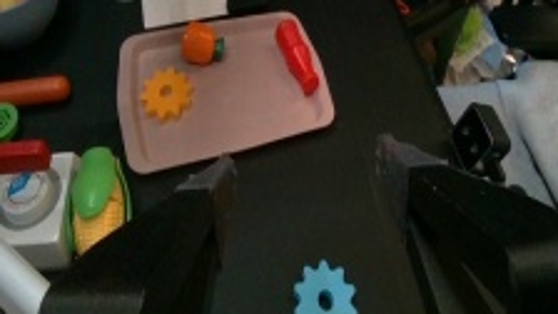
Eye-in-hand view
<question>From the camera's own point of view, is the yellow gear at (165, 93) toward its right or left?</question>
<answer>left</answer>
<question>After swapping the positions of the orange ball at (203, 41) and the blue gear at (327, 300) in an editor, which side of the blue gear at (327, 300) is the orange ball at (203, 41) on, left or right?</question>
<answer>right</answer>
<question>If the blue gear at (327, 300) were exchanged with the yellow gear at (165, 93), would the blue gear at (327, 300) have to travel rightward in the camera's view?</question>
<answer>no</answer>
